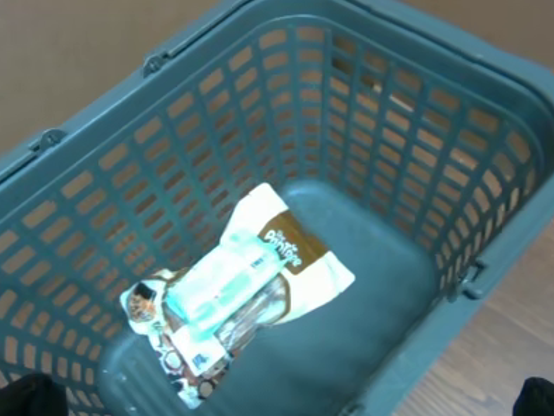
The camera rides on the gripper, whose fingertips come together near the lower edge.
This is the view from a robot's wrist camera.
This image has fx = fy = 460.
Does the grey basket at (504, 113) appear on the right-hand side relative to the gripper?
Yes.
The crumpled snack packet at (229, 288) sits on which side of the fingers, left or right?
I'm going with left.
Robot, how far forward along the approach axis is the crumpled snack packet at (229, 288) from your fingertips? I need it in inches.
Something like 12.9 in.
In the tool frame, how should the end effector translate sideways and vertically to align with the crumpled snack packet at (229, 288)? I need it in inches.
It's 1.9 in to the left and 7.0 in down.
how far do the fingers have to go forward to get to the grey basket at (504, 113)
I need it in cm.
26.7 cm or so.
